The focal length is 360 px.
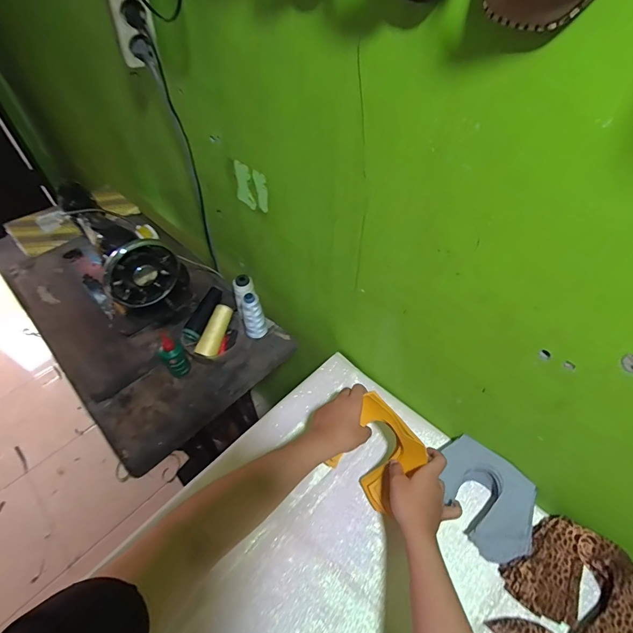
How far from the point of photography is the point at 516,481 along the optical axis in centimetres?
54.1

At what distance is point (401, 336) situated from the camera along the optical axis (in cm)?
57.9

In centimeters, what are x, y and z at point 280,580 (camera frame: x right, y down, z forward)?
(-5.1, 37.4, 50.9)

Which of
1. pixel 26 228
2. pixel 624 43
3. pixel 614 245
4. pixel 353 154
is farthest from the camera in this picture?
pixel 26 228

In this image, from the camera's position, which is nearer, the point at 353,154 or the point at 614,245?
the point at 614,245

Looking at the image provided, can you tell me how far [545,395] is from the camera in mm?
432

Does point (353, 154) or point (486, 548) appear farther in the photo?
point (486, 548)

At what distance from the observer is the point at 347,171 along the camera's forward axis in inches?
18.03

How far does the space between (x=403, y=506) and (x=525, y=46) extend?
0.475 m

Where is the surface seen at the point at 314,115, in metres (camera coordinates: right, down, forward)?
(-0.003, -0.255, 0.455)

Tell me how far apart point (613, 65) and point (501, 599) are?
0.606 m

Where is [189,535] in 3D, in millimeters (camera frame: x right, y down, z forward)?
(-121, 209, 344)

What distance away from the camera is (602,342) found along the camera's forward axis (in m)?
0.343

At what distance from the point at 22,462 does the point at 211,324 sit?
119.0cm

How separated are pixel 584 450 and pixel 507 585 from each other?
21.7cm

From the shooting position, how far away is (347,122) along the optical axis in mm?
414

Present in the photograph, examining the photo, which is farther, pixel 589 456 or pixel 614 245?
pixel 589 456

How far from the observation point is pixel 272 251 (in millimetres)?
762

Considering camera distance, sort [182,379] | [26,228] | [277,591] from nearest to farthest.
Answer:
[277,591], [182,379], [26,228]

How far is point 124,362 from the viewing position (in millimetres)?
720

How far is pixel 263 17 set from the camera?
16.50 inches

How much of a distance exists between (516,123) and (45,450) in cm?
176.6

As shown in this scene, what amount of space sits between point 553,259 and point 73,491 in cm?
154.6
